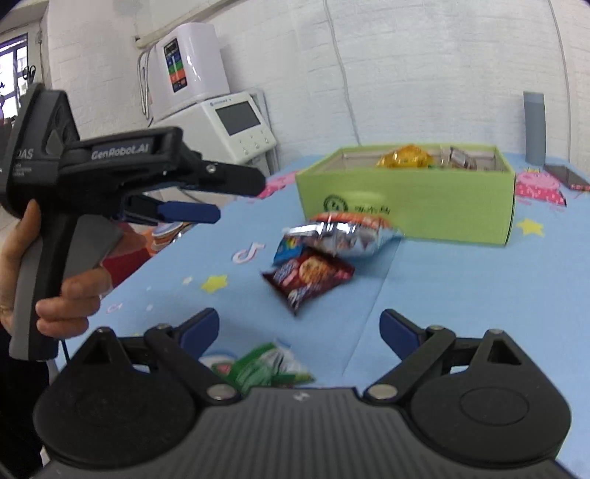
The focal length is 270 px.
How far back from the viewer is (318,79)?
735 mm

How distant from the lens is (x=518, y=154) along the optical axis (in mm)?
556

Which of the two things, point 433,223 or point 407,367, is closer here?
point 407,367

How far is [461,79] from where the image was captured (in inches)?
21.50

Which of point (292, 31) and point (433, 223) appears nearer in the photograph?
point (433, 223)

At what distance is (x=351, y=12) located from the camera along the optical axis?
0.566 metres

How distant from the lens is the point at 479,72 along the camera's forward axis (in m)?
0.508

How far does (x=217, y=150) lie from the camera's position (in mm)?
745

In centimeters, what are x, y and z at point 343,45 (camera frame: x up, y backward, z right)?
(58.0, -63.9, 11.5)

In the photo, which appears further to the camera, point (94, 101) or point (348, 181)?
point (94, 101)

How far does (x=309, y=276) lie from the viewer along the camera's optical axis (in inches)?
10.62

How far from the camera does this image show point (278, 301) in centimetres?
29.0

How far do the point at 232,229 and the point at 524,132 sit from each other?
0.789 meters

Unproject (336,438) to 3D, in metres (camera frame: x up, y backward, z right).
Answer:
(-0.036, -0.042, 0.006)

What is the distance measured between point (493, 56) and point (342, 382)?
81.0 centimetres

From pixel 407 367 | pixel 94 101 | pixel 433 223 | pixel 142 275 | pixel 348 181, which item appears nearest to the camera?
pixel 407 367

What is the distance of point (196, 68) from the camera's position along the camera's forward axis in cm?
66.2

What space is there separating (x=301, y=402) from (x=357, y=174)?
0.995 feet

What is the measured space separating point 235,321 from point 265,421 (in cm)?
24.2

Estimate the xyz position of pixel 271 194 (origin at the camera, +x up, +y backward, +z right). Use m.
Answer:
(0.115, -0.620, -0.075)

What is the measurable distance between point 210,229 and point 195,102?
0.478 metres

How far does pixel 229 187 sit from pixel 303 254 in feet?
0.489

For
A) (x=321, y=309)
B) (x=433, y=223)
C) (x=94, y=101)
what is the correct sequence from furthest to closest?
(x=94, y=101) → (x=433, y=223) → (x=321, y=309)
